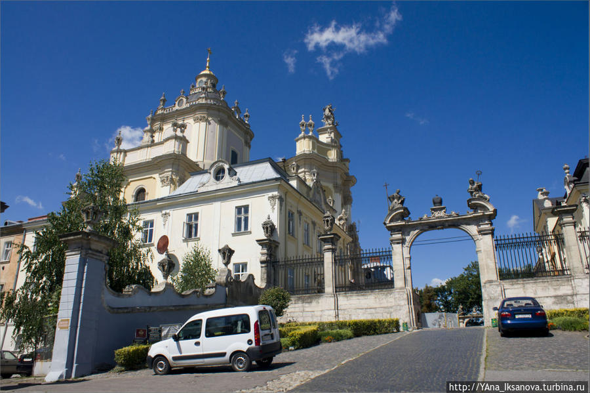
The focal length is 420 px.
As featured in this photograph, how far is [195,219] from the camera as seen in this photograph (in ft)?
108

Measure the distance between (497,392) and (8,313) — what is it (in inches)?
855

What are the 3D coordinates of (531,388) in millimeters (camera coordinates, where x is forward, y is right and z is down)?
(7234, 4081, 3297)

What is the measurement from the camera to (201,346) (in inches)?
477

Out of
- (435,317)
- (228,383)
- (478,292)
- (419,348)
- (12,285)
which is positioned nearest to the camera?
(228,383)

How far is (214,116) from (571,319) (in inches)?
1563

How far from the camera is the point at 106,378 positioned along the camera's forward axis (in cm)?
1236

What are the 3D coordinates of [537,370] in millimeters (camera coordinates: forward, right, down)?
(8727, 5032, 3609)

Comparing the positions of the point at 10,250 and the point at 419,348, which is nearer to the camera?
the point at 419,348

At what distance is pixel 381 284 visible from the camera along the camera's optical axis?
24438mm

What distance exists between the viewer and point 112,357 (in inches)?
571

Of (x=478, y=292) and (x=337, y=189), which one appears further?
(x=478, y=292)

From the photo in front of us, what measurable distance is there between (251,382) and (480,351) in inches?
263

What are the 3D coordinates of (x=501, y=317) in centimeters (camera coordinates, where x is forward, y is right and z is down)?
(1509, 743, 433)

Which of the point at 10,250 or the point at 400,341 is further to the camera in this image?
the point at 10,250

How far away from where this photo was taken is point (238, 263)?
29.8 meters

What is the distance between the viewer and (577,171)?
3291 cm

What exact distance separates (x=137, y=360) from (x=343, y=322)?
30.8 feet

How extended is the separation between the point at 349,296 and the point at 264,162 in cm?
1529

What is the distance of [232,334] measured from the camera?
11953 millimetres

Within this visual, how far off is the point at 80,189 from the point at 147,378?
1367cm

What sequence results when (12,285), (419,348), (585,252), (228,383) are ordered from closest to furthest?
1. (228,383)
2. (419,348)
3. (585,252)
4. (12,285)

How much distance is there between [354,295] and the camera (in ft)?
75.8
